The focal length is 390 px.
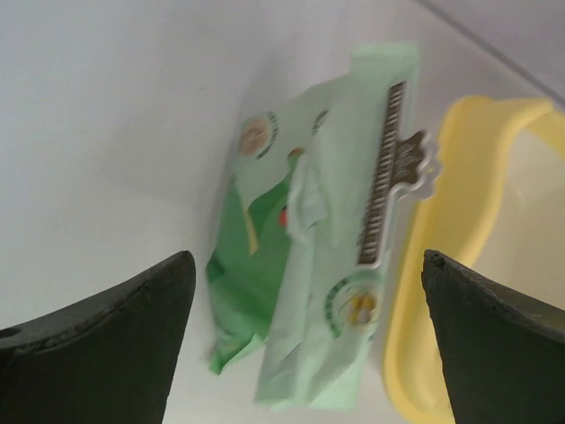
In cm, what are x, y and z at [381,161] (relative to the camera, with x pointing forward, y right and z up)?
(27.1, 7.1, 3.6)

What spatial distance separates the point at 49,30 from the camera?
339mm

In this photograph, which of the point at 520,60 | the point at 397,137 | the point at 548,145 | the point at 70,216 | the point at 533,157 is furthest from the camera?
the point at 520,60

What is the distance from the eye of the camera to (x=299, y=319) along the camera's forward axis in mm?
230

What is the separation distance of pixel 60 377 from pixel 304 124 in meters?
0.28

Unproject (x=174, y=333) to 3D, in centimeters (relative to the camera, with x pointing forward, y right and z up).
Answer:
(12.8, -3.5, -4.0)

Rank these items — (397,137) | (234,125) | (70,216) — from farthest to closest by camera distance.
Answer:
(234,125) > (70,216) > (397,137)

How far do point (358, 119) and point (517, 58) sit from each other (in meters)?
0.47

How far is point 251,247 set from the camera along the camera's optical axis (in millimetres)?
309

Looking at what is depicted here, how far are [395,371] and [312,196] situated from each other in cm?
18.6

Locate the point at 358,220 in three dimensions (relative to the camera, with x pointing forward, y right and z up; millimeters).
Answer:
(260, 52, -6)

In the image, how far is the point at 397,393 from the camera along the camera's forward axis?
0.34 m

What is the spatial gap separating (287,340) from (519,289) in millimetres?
454

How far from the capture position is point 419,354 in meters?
0.33

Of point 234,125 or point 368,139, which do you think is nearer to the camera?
point 368,139

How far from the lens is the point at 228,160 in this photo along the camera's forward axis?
0.39 metres

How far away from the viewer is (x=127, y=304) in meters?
0.10

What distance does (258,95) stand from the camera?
407 millimetres

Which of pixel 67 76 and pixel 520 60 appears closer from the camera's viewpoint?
pixel 67 76

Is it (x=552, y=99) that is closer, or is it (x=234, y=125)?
(x=234, y=125)

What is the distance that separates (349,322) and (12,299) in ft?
0.85

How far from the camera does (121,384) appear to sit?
0.309 ft

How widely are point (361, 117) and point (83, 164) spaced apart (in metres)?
0.23
